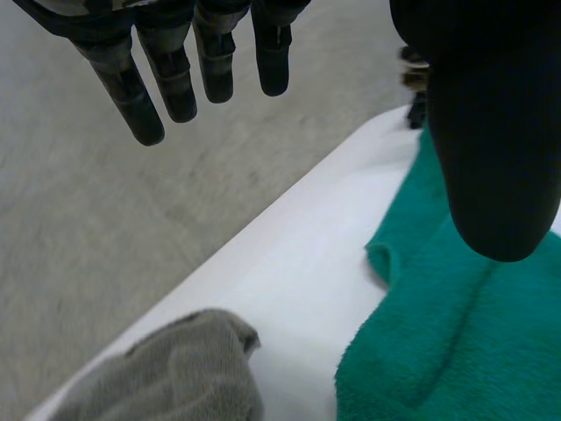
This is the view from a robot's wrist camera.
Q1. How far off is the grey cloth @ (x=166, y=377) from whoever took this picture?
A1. Close to 12.2 in.

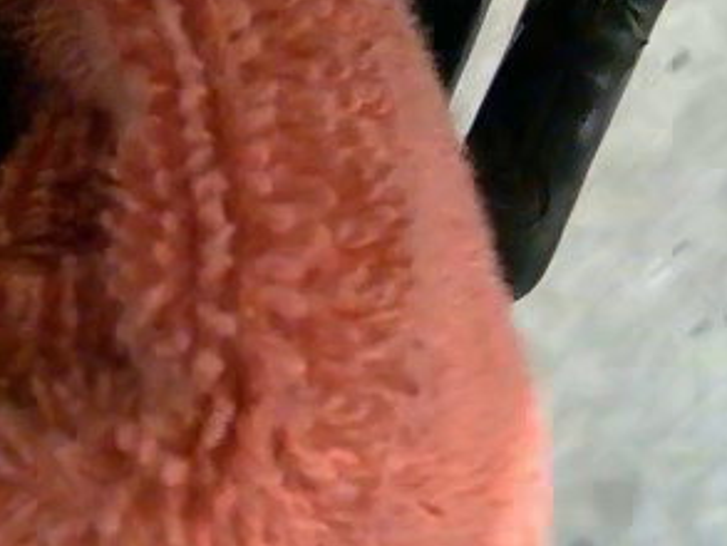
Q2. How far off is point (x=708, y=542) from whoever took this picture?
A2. Close to 20.2 in.

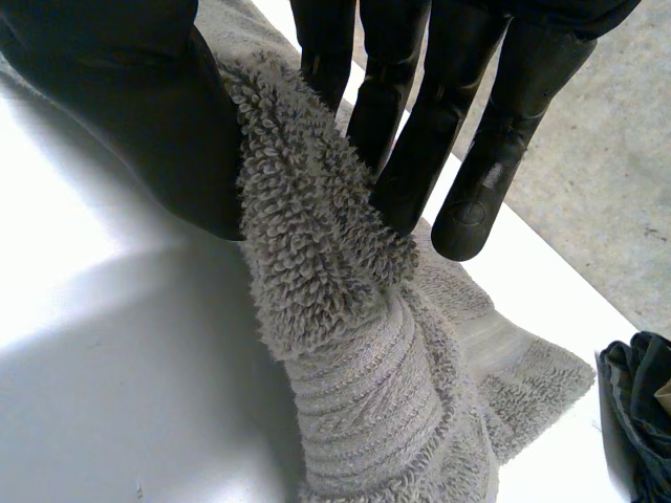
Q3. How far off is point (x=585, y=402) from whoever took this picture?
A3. Close to 12.0 in.

